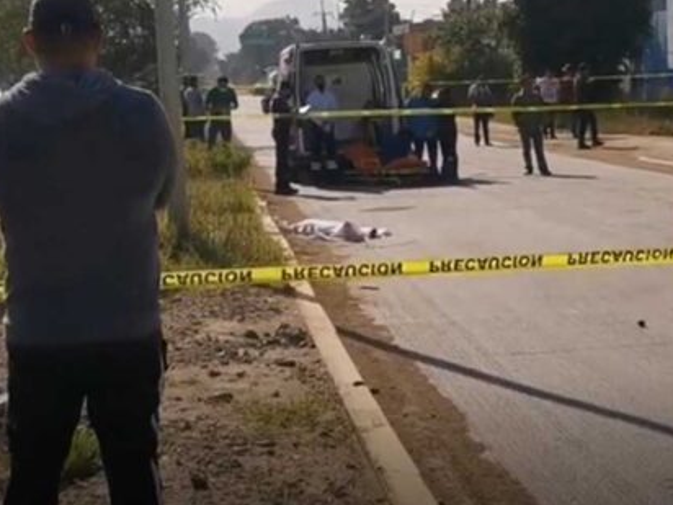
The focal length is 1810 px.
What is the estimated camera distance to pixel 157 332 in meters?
4.98

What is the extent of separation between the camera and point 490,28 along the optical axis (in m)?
55.9

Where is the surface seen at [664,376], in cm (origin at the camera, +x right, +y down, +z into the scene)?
(174, 66, 961)

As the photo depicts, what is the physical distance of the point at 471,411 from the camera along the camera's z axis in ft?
29.5

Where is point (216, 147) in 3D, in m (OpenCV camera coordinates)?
(-2.08, -1.81, 31.45)

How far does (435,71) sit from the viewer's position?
57.2 metres

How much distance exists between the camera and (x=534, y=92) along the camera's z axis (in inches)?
1096

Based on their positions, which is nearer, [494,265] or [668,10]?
[494,265]

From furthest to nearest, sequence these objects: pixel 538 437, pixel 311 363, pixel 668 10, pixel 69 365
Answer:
1. pixel 668 10
2. pixel 311 363
3. pixel 538 437
4. pixel 69 365

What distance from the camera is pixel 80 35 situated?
4.90 meters

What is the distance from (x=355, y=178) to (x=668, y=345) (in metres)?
17.3

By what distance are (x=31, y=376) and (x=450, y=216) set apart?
612 inches

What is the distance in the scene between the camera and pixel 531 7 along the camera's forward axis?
4784cm

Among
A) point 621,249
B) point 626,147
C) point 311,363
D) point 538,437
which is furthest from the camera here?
point 626,147

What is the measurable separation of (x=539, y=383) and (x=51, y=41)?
5.22 metres

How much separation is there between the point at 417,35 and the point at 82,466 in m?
70.1

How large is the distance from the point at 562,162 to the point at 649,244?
15.2m

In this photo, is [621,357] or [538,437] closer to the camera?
[538,437]

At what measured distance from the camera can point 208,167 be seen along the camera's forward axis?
28645mm

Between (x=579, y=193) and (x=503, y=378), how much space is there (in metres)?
13.6

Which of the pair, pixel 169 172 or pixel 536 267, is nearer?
pixel 169 172

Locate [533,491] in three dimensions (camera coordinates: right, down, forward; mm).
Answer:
(793, 961, 7300)

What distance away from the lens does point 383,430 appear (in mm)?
8186
